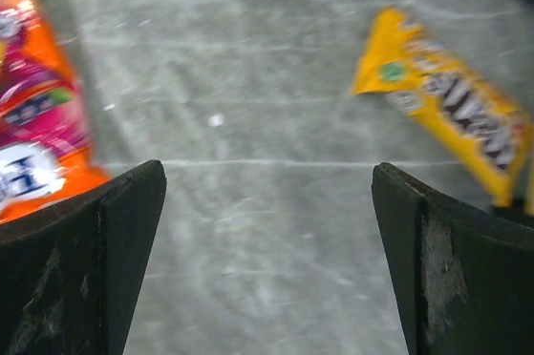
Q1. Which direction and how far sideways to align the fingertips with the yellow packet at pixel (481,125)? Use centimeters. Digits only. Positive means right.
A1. 12.0

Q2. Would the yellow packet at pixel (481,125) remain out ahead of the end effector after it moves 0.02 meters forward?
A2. yes

